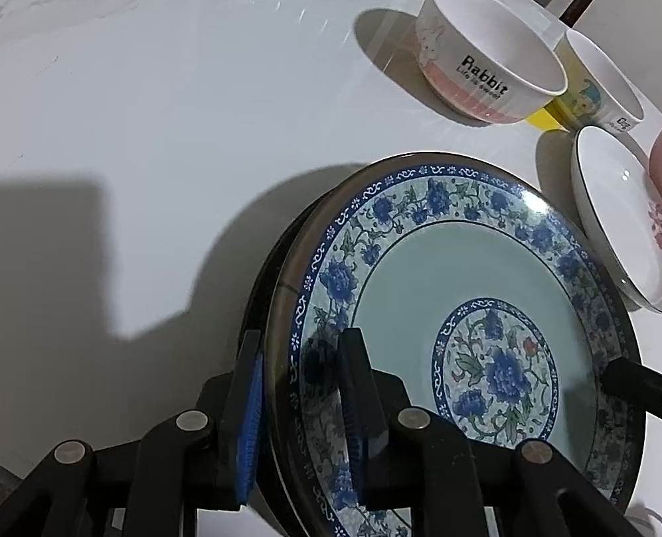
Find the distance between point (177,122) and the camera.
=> 18.4 centimeters or so.
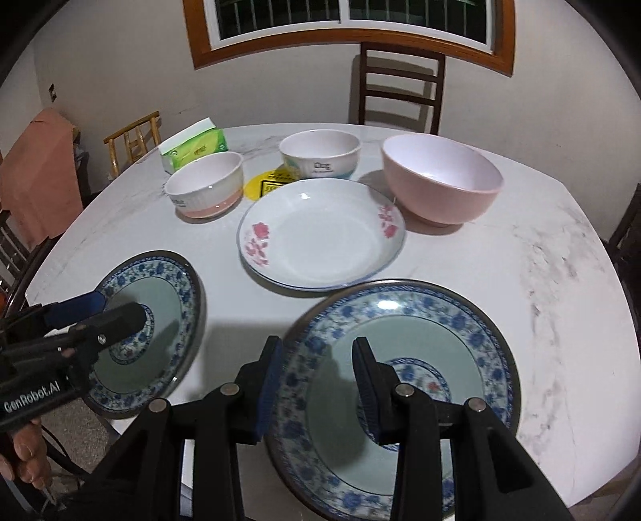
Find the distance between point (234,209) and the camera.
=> 32.2 centimeters or so.
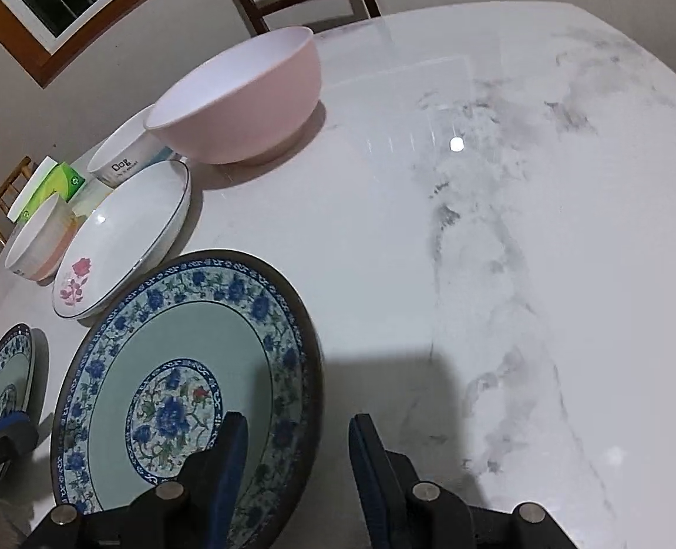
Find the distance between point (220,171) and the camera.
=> 31.0 centimeters or so.
